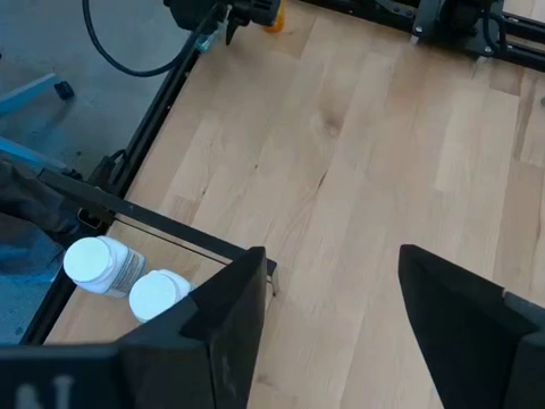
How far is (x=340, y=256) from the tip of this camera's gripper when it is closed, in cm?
35.7

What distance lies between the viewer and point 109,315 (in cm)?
39.6

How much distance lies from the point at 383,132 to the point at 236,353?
0.480 meters

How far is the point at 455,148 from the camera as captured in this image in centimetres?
49.9

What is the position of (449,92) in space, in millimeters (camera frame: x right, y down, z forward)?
(262, -166, 529)

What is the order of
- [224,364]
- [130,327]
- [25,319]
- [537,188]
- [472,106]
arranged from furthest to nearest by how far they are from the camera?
[25,319] > [472,106] > [537,188] > [130,327] > [224,364]

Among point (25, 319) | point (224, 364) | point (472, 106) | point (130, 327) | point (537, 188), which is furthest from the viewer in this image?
point (25, 319)

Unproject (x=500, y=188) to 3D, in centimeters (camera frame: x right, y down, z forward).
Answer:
(30.8, -2.2, 47.7)

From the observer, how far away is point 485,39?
52.6 centimetres

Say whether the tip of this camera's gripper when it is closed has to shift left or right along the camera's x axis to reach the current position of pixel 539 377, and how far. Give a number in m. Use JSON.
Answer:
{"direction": "right", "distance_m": 0.020}

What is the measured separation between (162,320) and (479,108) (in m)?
0.579

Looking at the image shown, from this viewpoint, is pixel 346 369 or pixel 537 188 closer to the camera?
pixel 346 369

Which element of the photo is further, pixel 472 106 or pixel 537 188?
pixel 472 106

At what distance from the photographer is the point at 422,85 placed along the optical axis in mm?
534

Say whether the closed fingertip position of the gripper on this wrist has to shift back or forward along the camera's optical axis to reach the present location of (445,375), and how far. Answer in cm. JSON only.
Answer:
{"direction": "back", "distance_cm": 3.0}

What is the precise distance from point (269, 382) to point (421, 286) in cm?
37.2

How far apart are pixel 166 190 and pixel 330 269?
0.772 feet

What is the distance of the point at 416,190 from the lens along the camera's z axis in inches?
18.91

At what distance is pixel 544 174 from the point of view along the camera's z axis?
1.581ft

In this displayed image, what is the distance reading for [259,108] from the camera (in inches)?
20.87

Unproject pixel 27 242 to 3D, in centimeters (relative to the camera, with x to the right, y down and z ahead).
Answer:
(-70.0, 10.9, 110.6)

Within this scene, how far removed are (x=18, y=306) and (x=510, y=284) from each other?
4.692 feet

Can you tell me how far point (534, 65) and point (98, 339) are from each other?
0.693 meters

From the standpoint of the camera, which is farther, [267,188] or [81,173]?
[81,173]

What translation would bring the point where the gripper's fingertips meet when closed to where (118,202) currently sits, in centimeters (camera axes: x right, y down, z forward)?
(-13.7, -2.0, 18.6)

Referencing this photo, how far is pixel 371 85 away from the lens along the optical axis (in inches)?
21.14

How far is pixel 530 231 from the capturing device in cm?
45.6
